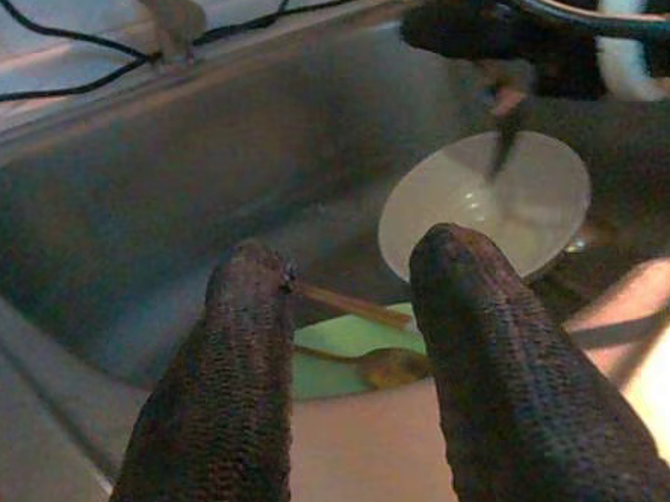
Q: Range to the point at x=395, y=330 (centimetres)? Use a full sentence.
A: Seen from the camera, the point at x=395, y=330 lies at a depth of 43.1 cm.
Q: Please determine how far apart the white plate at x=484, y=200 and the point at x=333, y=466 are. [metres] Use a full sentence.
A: The direct distance between the white plate at x=484, y=200 and the point at x=333, y=466 works out to 0.379 m.
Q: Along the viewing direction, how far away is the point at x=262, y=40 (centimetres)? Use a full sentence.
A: The point at x=262, y=40 appears at a camera distance of 55.7 cm.
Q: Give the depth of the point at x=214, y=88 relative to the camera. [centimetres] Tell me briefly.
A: The depth of the point at x=214, y=88 is 47.2 cm.
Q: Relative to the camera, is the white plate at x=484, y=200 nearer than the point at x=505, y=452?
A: no
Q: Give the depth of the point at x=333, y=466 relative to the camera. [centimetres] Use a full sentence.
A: The distance between the lens and the point at x=333, y=466 is 12.5 cm.
